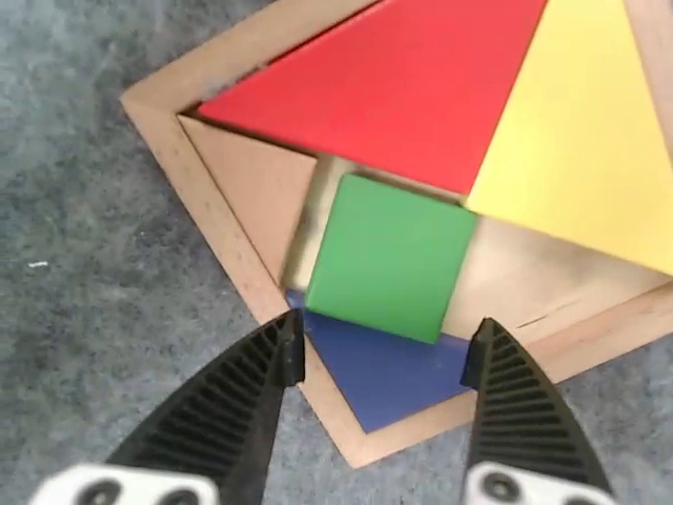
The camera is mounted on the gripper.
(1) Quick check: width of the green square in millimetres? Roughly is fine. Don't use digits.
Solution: Thirty-six millimetres.
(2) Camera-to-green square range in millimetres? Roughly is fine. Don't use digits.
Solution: One hundred twenty-three millimetres.
